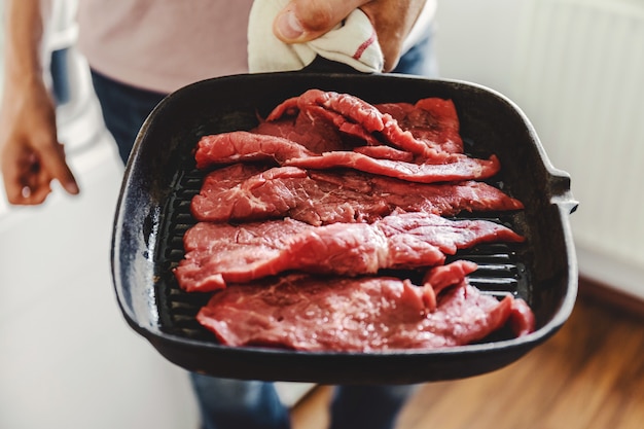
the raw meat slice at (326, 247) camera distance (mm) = 642
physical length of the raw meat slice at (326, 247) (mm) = 200
